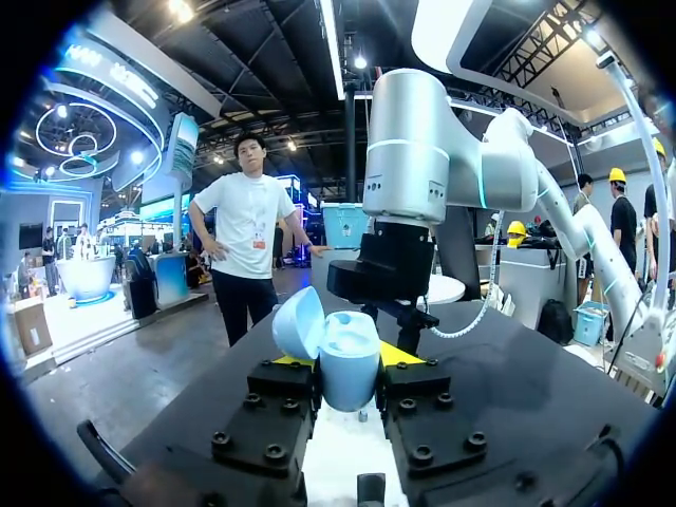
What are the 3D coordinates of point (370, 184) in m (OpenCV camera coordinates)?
(0.023, -0.078, 0.226)

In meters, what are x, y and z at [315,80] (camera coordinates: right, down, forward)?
(-0.644, -3.481, 3.298)

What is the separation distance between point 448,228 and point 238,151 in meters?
1.24

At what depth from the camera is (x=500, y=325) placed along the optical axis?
0.43 m

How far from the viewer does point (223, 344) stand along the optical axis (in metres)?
1.62

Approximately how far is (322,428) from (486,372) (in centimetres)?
26.0

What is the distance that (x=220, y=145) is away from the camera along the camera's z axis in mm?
4949

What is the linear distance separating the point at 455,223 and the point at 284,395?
3.697 feet

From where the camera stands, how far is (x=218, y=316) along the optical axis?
2314 millimetres

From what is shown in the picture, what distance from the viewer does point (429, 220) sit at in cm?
21.6

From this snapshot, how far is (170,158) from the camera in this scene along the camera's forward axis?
2.05 meters

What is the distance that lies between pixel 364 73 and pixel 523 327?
3329mm

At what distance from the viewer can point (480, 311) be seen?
554mm

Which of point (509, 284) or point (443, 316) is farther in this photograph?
point (509, 284)

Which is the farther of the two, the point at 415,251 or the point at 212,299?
the point at 212,299

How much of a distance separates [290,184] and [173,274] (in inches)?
151.52

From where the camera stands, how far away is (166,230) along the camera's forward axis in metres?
4.15

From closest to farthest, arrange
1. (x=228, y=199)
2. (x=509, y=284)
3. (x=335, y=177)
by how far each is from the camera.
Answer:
(x=228, y=199) < (x=509, y=284) < (x=335, y=177)

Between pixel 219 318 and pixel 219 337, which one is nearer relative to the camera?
pixel 219 337

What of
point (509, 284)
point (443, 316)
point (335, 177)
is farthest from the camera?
point (335, 177)

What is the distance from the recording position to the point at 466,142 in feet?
0.67

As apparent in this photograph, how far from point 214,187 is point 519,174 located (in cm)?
124.1

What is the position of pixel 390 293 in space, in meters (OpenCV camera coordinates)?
(0.042, 0.035, 0.220)
